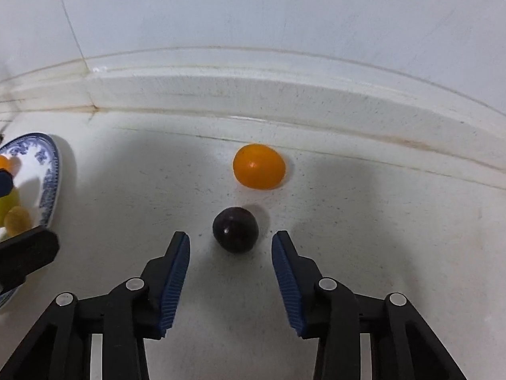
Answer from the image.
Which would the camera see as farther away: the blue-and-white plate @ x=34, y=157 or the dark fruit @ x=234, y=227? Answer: My answer is the blue-and-white plate.
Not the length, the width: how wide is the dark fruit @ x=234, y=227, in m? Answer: Maybe 0.027 meters.
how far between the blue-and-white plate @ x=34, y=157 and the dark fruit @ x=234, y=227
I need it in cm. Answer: I get 23.1 centimeters.
